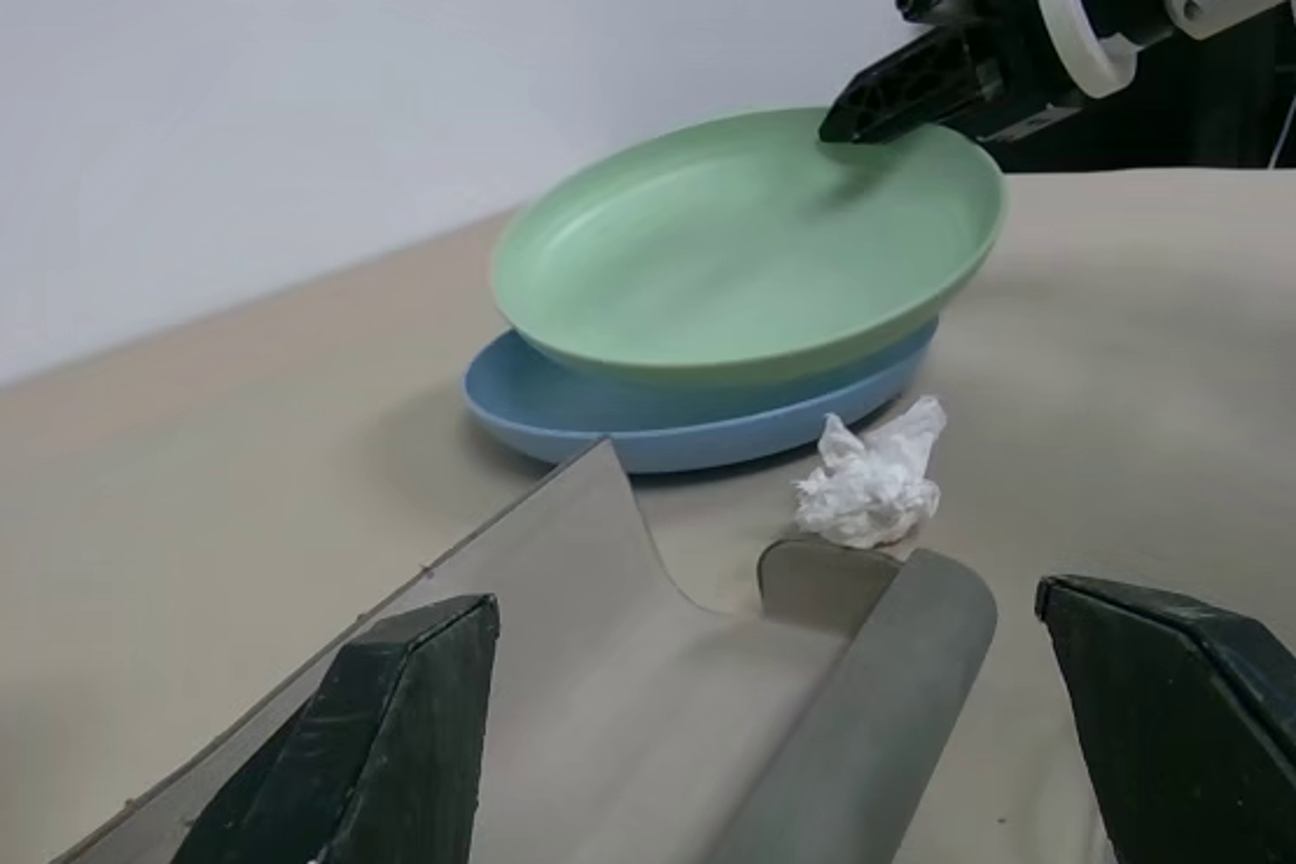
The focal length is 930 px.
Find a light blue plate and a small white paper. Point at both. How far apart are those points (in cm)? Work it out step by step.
Light blue plate: pixel (778, 423), depth ≈ 30.1 cm
Small white paper: pixel (872, 493), depth ≈ 26.0 cm
Difference in the image plane ≈ 3.2 cm
Depth difference = 30.1 - 26.0 = 4.1 cm
Total distance = √(difference in the image plane² + depth difference²) = √(3.2² + 4.1²) = 5.2 cm
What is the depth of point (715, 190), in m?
0.397
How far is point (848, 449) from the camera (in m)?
0.273
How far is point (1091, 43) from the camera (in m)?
0.275
